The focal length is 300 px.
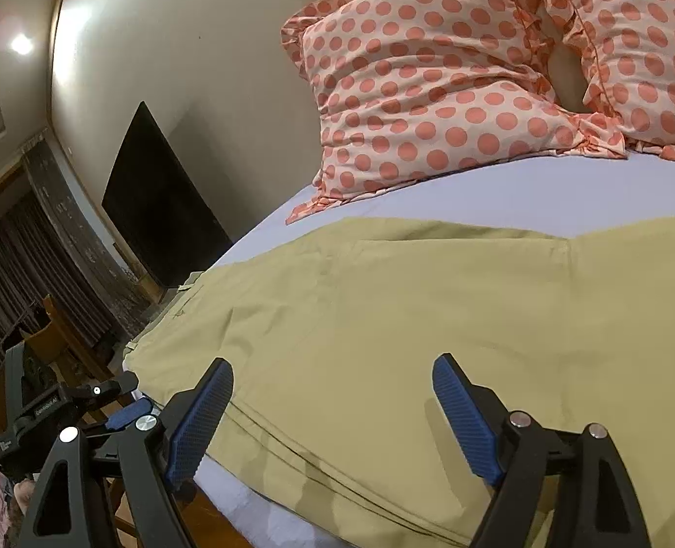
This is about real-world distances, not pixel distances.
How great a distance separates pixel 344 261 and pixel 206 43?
2.721 ft

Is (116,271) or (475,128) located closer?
(475,128)

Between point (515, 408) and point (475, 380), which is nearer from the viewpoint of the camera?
point (515, 408)

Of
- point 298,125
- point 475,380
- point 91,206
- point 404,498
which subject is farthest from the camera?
point 91,206

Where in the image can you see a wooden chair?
(55, 337)

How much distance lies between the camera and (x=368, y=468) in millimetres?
123

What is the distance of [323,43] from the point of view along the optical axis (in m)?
0.44

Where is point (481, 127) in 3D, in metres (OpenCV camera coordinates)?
(0.182, -0.186, 0.317)

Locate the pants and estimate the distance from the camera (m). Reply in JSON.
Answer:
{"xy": [432, 333], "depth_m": 0.176}

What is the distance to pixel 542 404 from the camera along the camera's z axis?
4.12 inches

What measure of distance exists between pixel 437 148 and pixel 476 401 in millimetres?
355

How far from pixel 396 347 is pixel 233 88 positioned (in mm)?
828

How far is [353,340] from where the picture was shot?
8.10 inches

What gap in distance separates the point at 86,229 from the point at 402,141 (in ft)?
10.48

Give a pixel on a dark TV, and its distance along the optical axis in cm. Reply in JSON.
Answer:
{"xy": [158, 206], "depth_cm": 98.8}

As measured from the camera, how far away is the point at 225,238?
2.860 feet

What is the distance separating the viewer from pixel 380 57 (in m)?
0.39

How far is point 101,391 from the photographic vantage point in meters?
0.18

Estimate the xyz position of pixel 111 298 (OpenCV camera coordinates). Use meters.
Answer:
(-2.281, 0.232, 2.415)

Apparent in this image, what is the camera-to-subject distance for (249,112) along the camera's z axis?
72.4cm
